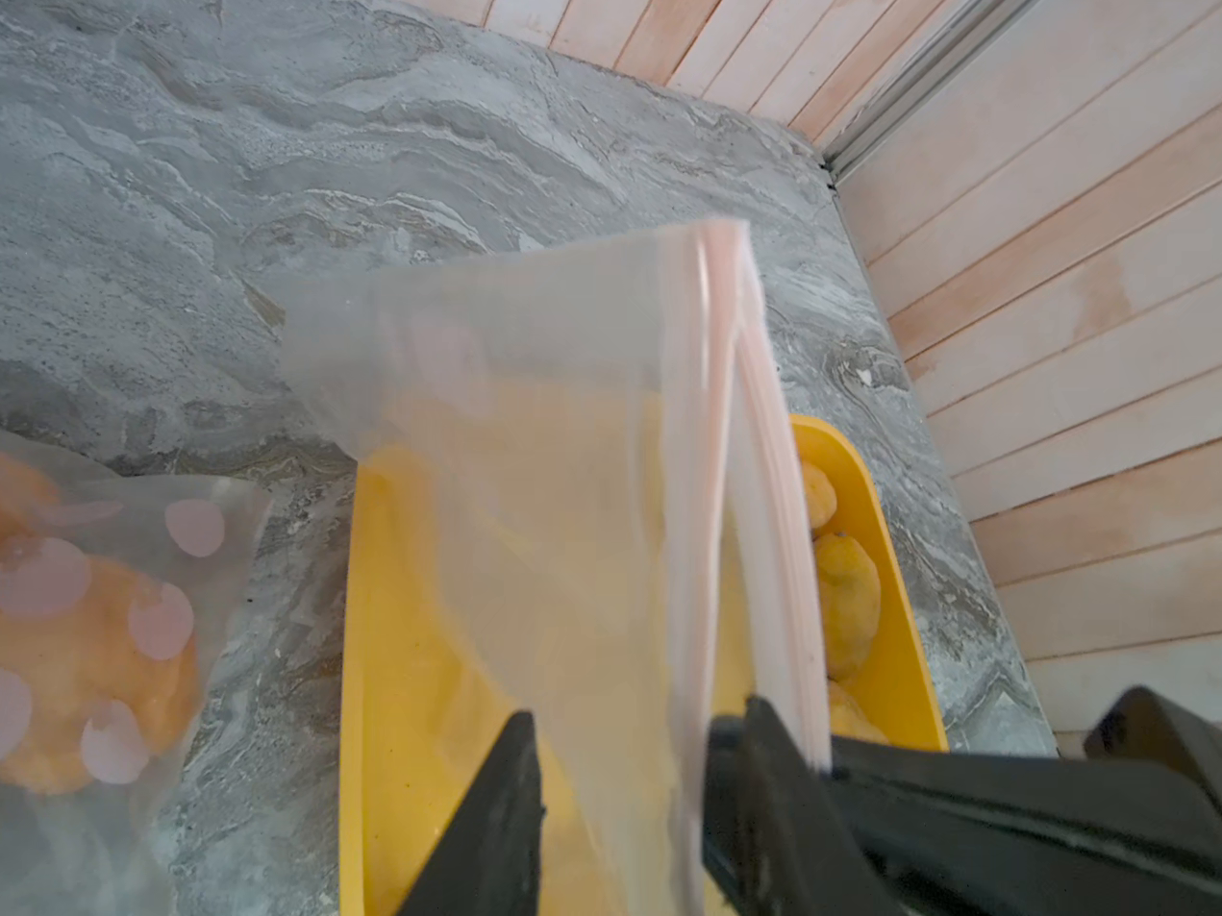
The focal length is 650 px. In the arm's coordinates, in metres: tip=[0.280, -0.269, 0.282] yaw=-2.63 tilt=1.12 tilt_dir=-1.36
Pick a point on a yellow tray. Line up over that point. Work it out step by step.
Yellow tray: pixel (417, 696)
Spot straight below the gripper: (641, 729)
Offset right in the picture ~ 0.027 m, ignoring height (the point only appears left of the landing spot because of the viewpoint)
Offset up in the picture ~ 0.032 m
Picture right, in the arm's axes = (cos(yaw), sin(yaw)) = (cos(-2.63), sin(-2.63)) = (-0.872, -0.490)
Picture up, in the arm's axes = (-sin(yaw), cos(yaw)) = (0.490, -0.872)
Move = offset right * picture right + offset up * picture up = 0.027 * (-0.872, -0.490) + 0.032 * (0.490, -0.872) = (-0.008, -0.041) m
Goal = tip + move = (0.280, -0.269) + (-0.008, -0.041) = (0.272, -0.310) m
Distance to move = sqrt((-0.008)**2 + (-0.041)**2) = 0.042 m
Lined up before the move (within 0.02 m)? 0.042 >= 0.02, so no
